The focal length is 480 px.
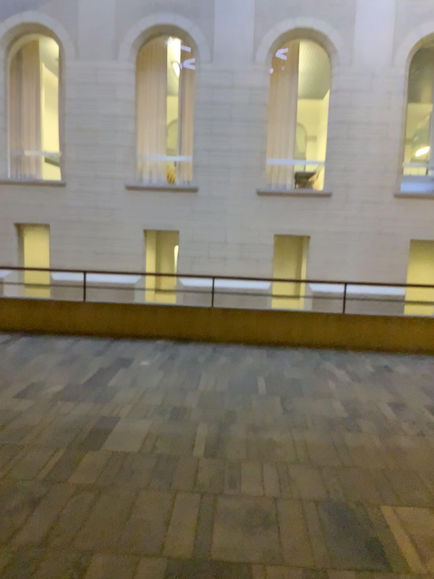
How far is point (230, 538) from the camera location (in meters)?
2.43

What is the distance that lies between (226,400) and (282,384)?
773mm

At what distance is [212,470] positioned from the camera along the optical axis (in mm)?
3105

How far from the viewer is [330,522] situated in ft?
8.50

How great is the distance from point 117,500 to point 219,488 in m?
0.60

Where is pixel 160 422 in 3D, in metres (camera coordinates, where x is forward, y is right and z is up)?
(3.81, -0.44, -1.10)

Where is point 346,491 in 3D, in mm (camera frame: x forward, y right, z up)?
(2920, 783, -1252)

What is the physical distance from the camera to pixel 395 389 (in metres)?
4.82

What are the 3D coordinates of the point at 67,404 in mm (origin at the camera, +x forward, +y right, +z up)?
(4090, -1253, -1028)

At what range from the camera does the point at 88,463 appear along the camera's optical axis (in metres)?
3.11

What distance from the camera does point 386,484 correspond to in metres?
3.03

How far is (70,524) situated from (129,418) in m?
1.39

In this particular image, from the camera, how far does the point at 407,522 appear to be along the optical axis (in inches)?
104

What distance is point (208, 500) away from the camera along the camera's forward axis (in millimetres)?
2766

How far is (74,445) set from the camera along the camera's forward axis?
335 centimetres
